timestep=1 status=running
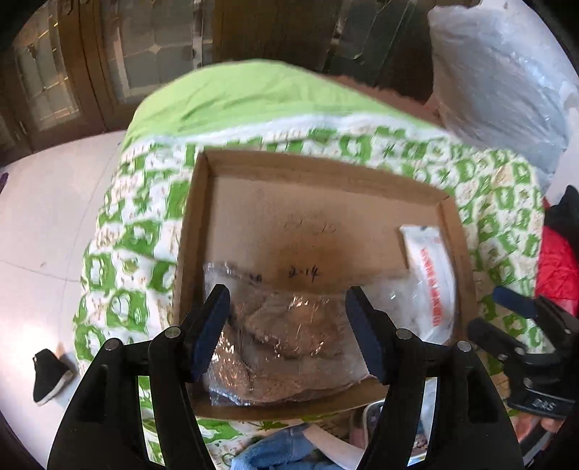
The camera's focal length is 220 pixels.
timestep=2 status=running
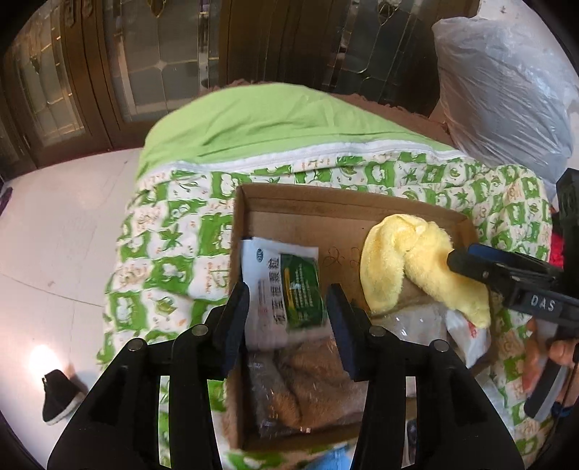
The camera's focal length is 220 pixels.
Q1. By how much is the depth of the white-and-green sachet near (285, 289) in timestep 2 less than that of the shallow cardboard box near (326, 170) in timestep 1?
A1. 4.1 centimetres

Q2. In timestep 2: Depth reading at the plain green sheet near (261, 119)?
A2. 24.1 centimetres

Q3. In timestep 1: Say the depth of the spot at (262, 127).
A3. 23.8 centimetres

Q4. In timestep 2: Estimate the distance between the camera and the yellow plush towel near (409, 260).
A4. 18.0 centimetres

